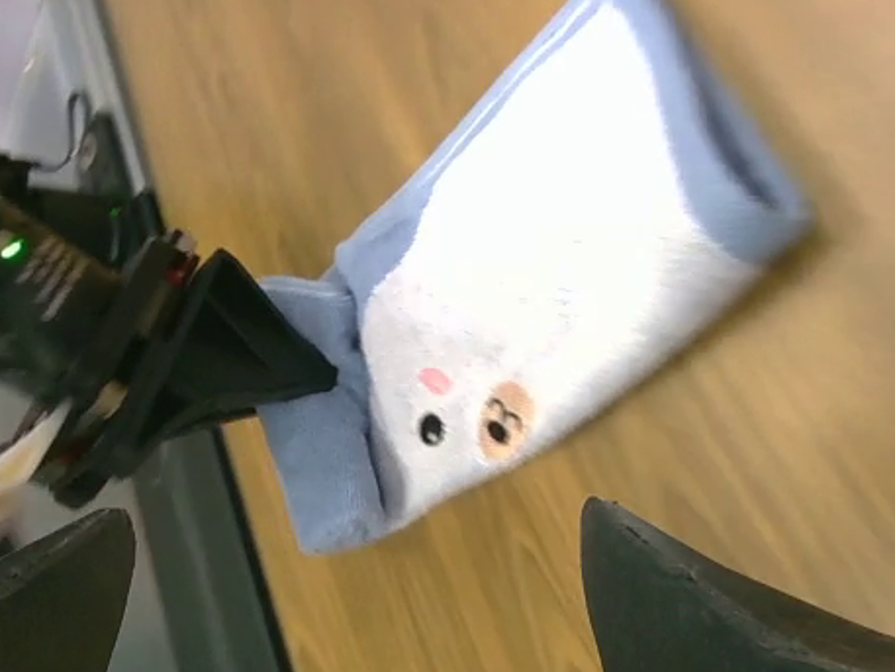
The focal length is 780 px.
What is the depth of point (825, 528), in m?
0.208
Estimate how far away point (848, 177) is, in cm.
19.8
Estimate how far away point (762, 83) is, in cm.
21.3
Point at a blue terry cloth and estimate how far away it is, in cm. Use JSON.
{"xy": [606, 200], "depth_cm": 23.5}
